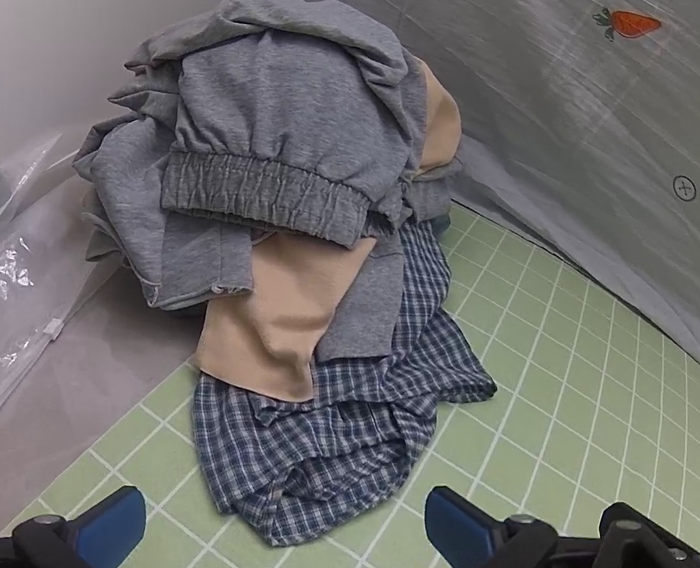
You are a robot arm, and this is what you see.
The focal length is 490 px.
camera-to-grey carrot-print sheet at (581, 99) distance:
45.9 cm
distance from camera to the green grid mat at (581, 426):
36.4 cm
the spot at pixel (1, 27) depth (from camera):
31.4 cm
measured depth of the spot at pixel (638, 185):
46.8 cm
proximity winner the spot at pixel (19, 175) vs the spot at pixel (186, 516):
the spot at pixel (186, 516)
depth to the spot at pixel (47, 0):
34.5 cm
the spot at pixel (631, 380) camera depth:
42.3 cm
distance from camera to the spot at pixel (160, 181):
32.0 cm
